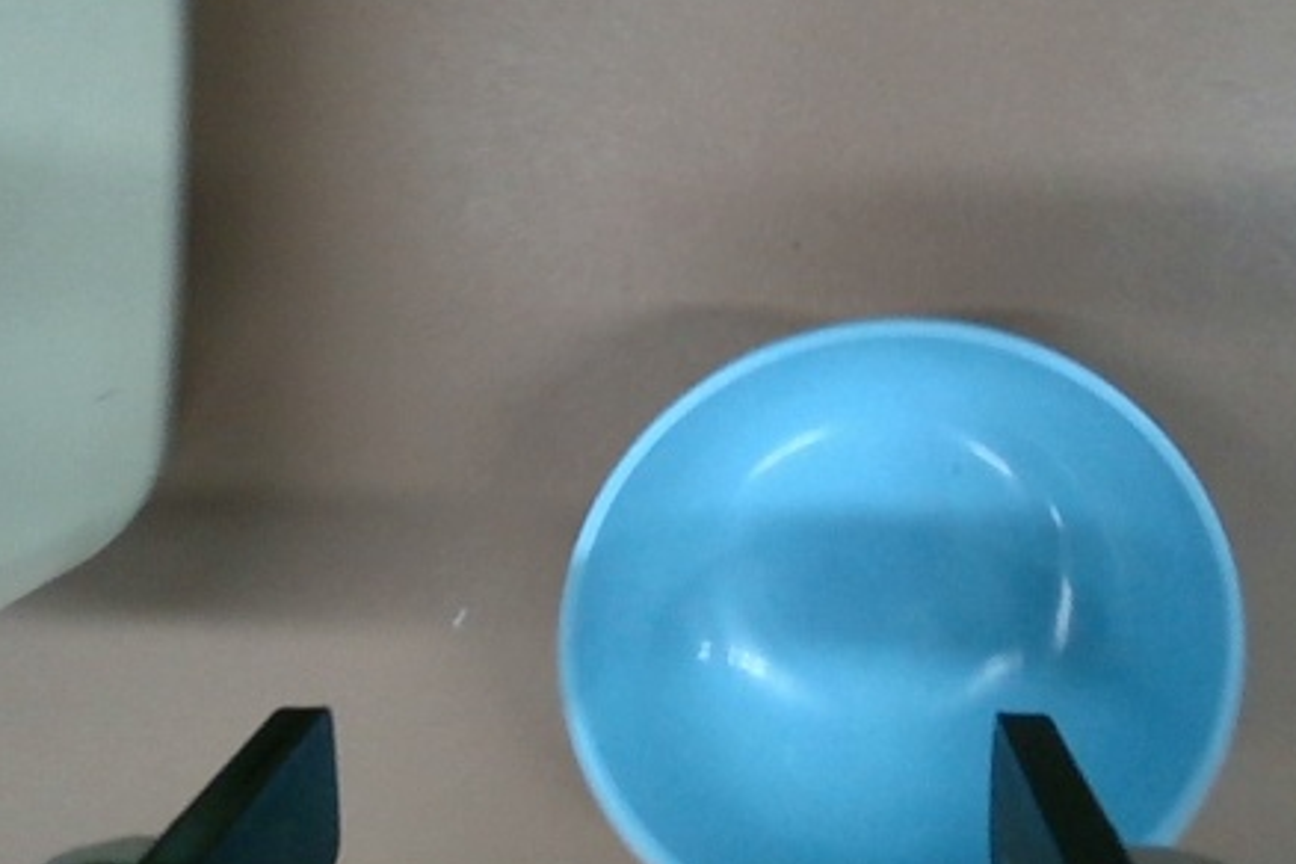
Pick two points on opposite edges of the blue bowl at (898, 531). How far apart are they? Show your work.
Actual size ~ 13.5 cm
Edges: (617, 830), (1173, 449)
Size in pixels = sqrt((1173 - 617)**2 + (830 - 449)**2) = 674 px
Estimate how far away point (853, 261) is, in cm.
26.6
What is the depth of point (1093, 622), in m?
0.258
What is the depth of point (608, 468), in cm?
27.4
